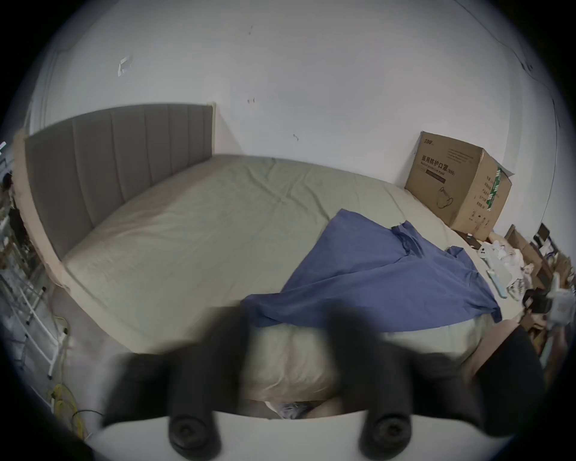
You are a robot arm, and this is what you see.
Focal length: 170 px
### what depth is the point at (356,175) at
1087 mm.

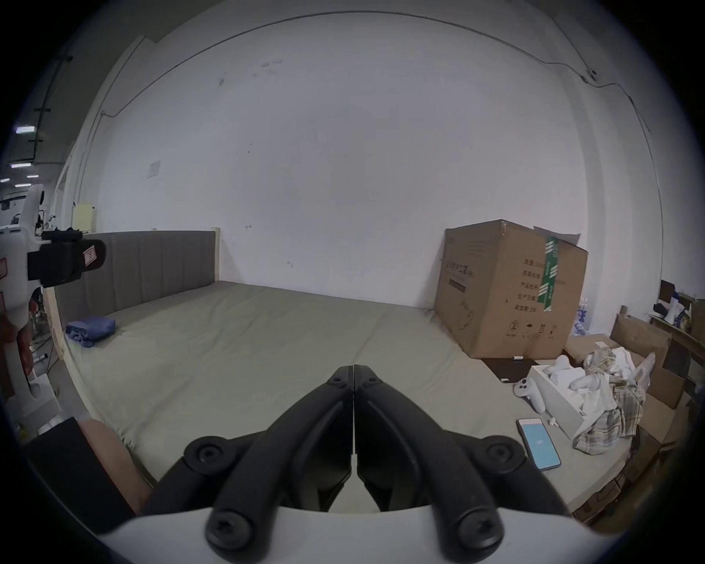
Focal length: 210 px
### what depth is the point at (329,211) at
1211 mm.

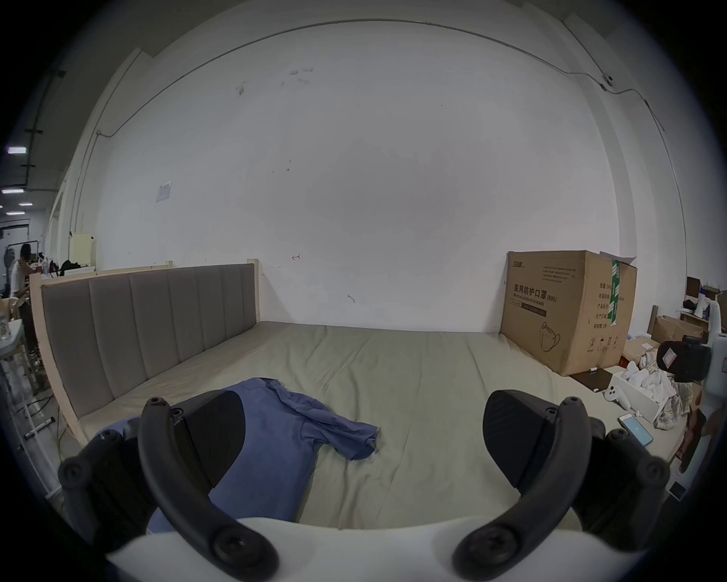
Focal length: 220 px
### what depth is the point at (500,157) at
1013 mm.

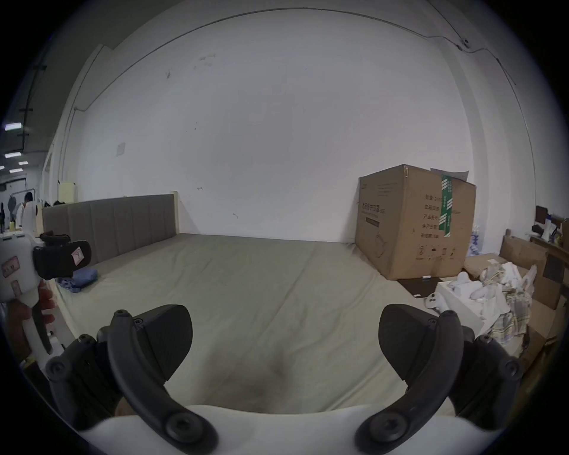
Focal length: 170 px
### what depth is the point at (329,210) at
1209 mm.

